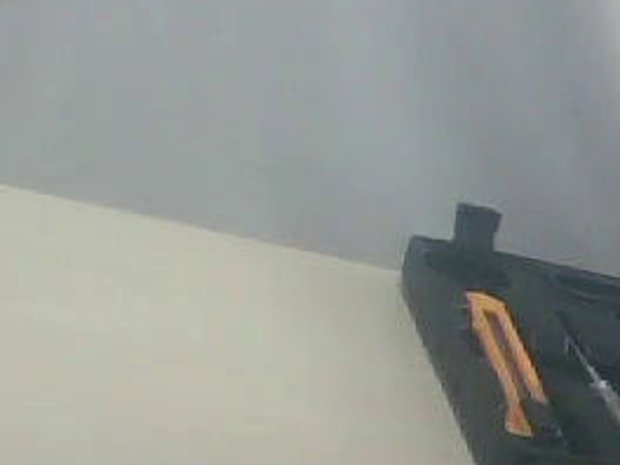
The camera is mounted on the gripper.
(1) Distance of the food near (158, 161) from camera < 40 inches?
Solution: not in this picture
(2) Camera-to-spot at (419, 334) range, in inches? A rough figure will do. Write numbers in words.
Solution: twenty-three inches
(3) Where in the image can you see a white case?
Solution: not in view
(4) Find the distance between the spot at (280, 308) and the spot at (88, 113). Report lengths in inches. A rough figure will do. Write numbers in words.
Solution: eight inches
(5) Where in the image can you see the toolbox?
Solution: (445, 334)
